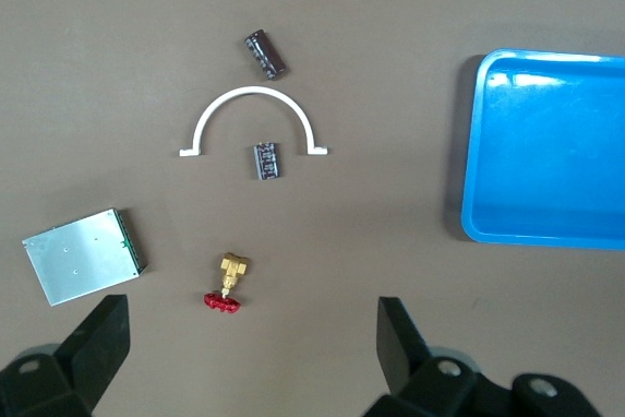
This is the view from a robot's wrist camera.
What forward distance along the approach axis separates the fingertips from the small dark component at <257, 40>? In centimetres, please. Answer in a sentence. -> The along-axis distance from the fingertips to the small dark component at <257, 40> works out to 40.4 cm.
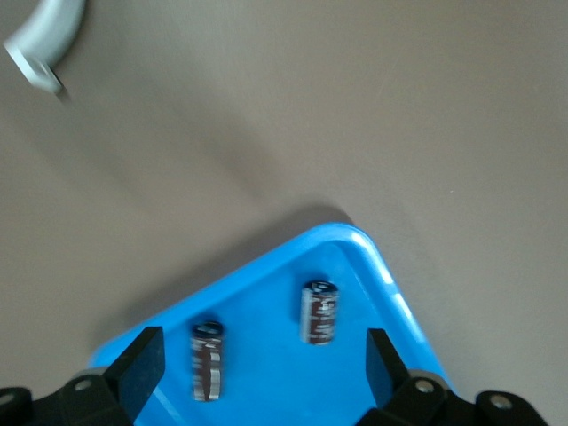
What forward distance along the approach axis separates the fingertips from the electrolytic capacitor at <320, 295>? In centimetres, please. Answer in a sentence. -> The along-axis distance from the fingertips to the electrolytic capacitor at <320, 295> works out to 10.9 cm.
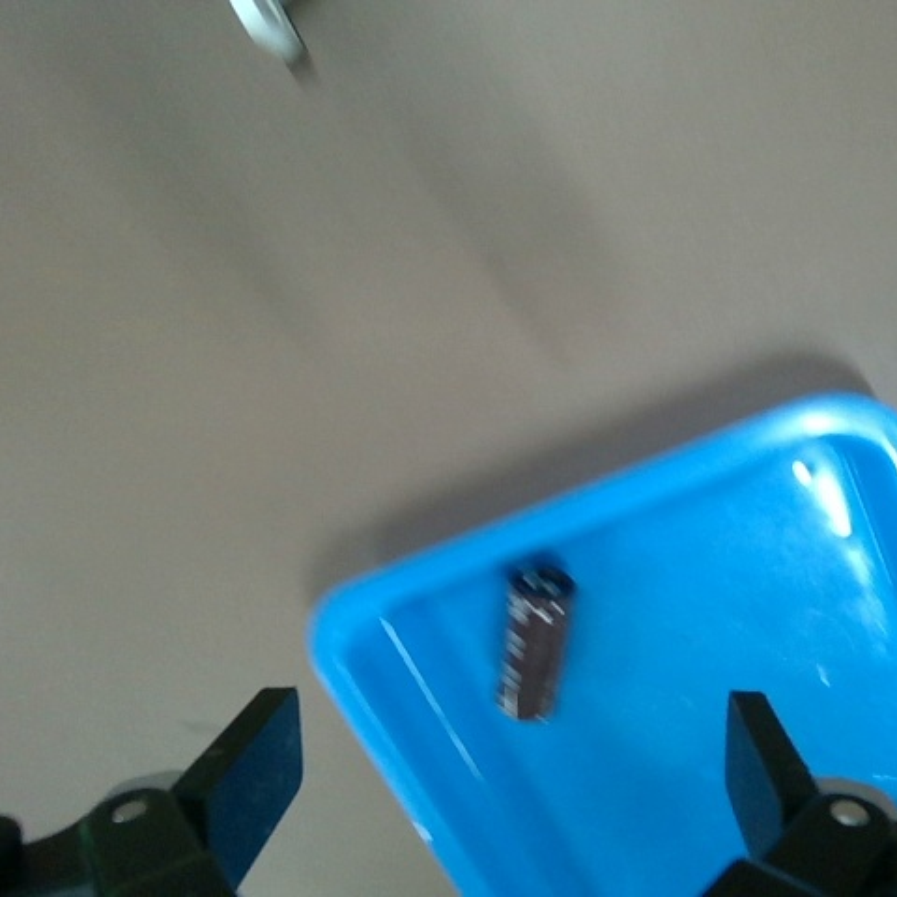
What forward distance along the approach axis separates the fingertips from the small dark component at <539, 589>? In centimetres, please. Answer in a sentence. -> The along-axis distance from the fingertips to the small dark component at <539, 589> works out to 13.9 cm.
